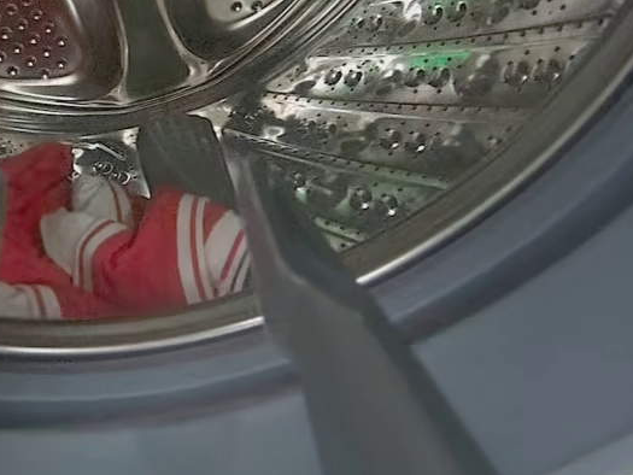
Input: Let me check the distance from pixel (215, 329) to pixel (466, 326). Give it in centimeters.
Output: Roughly 9.3 centimeters in a straight line.
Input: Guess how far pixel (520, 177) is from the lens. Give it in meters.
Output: Roughly 0.246 meters from the viewpoint.
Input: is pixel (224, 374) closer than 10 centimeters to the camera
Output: no
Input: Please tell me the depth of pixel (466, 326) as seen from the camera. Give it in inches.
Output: Roughly 9.3 inches.
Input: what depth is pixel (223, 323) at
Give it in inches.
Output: 10.1 inches.
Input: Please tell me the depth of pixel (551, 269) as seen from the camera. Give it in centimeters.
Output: Its depth is about 22.9 centimeters.
